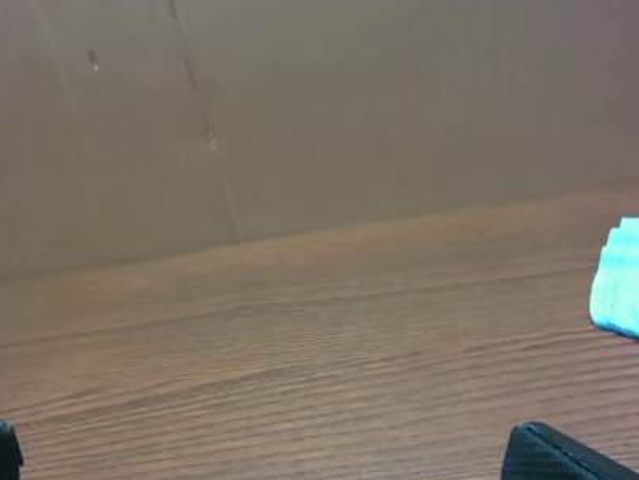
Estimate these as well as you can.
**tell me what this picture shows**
it's a close view of a mostly empty brown wood-grain surface in front of a plain brownish-grey panel, with a light blue object partly cut off at the right edge and dark gripper tips in the bottom corners.

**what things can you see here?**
a wood-grain surface, a brownish-grey upright panel behind it, part of a light blue object and the dark tips of the gripper.

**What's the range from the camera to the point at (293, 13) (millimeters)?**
About 530 mm.

